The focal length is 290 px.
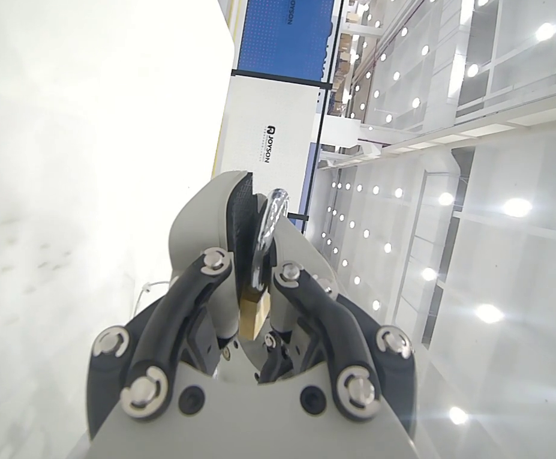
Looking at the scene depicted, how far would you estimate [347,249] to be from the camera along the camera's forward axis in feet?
25.684

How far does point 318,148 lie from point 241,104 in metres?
0.977

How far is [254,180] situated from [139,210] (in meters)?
2.912

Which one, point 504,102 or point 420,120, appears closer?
point 504,102

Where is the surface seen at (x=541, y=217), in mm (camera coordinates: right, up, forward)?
(3767, 161, 4119)

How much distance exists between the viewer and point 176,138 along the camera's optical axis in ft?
1.261

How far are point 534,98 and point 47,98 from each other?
5831 mm

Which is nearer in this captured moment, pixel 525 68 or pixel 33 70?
pixel 33 70

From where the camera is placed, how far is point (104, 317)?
0.309 m

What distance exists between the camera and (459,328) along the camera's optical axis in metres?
5.028

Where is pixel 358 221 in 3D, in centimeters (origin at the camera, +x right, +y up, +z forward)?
(208.8, 21.1, 762.0)

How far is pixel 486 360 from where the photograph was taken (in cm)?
458.4

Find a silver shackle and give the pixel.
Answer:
(270, 222)

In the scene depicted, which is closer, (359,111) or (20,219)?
(20,219)

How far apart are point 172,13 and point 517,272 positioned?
5.398 meters

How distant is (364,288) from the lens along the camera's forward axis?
23.913ft

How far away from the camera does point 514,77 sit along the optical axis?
4160 mm

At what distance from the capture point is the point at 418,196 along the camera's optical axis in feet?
19.809
